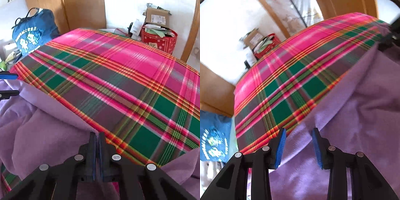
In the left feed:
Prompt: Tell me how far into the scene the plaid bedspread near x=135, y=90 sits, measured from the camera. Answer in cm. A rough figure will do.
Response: 20

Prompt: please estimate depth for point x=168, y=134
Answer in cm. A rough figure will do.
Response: 15

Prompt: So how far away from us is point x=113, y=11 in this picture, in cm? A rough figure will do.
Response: 98

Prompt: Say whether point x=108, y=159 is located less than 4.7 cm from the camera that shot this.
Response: No

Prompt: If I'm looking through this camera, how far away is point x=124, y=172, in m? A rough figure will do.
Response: 0.06

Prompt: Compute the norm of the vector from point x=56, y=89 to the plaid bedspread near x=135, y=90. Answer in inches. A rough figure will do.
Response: 6

